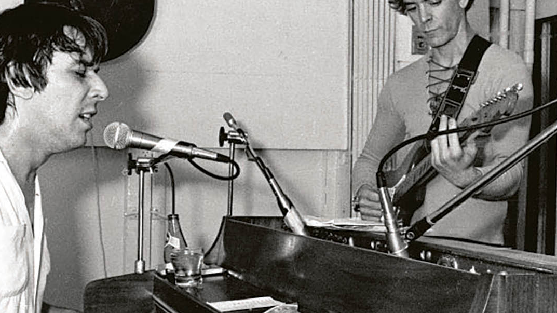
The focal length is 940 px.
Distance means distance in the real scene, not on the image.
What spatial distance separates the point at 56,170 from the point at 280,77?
1131mm

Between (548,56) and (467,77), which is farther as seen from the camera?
(548,56)

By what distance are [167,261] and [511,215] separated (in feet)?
7.29

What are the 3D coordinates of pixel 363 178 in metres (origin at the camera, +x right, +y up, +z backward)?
(0.31, -0.08, -3.51)

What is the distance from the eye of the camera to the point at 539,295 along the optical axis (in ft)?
5.01

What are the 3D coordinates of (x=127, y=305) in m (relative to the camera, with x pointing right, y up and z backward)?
(-0.49, -0.49, -3.06)

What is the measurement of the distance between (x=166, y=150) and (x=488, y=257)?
55.0 inches

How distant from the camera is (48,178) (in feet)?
13.9

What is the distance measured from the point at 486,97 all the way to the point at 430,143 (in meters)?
0.30

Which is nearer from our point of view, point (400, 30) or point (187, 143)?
point (187, 143)

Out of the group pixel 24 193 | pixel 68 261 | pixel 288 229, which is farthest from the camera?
pixel 68 261

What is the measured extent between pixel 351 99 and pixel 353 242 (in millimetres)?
2057

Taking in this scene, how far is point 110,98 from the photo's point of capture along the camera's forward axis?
13.8 ft

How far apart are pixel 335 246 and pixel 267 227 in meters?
0.62

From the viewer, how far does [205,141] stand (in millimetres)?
4384

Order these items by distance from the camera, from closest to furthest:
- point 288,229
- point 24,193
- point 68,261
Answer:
point 24,193, point 288,229, point 68,261

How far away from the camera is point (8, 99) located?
230cm

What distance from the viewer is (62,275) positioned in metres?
4.22

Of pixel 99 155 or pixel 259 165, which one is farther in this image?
pixel 99 155

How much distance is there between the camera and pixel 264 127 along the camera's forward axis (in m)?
4.49

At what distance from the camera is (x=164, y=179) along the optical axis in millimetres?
4431

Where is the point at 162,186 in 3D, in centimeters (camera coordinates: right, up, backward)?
(-55, -14, -442)

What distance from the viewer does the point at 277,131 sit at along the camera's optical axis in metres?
4.50
